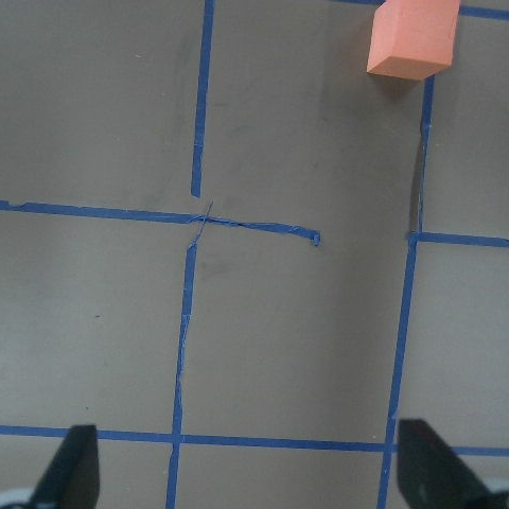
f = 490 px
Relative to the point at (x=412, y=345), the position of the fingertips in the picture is lower.
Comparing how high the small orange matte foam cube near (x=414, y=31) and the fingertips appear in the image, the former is higher.
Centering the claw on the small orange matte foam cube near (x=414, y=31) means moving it 6.9 inches right and 9.2 inches up.
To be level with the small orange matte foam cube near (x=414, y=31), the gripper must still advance 12.7 inches.
